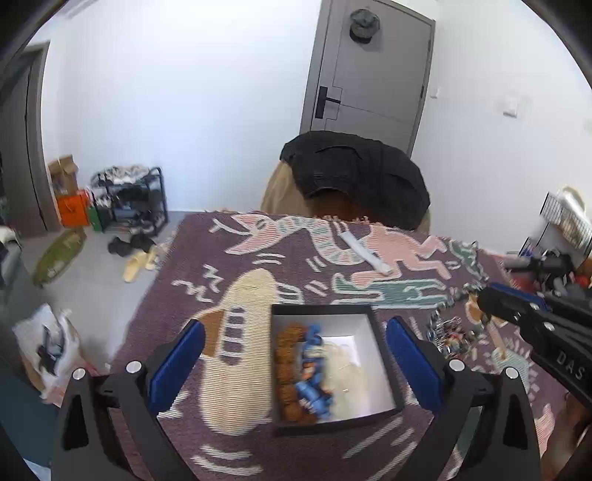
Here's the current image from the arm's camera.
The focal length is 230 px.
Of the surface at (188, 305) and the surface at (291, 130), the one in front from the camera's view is the surface at (188, 305).
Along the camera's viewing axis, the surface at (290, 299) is 30 centimetres out.
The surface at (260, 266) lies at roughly 34 centimetres from the camera.
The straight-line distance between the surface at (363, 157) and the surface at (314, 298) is 47 centimetres.
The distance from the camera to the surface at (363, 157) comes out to 59 centimetres.
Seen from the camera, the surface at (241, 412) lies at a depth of 17 centimetres.
